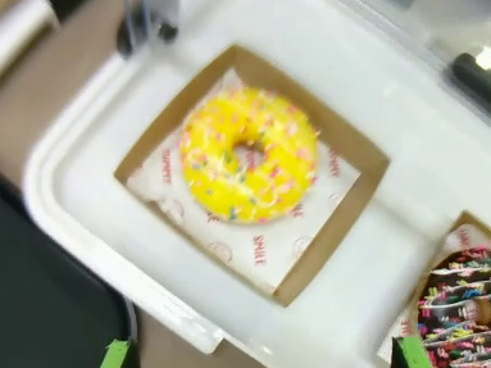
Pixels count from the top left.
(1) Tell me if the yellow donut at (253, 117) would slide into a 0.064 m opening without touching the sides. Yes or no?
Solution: no
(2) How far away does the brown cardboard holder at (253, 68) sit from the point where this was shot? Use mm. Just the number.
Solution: 323
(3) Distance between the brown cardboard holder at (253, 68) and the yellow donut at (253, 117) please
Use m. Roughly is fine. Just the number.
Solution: 0.05
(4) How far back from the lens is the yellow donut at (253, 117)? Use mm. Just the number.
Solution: 300
